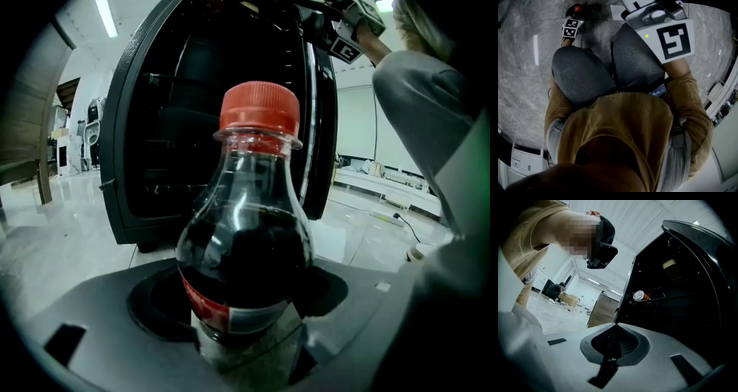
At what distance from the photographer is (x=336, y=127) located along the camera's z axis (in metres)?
0.209

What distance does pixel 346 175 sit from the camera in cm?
243.9
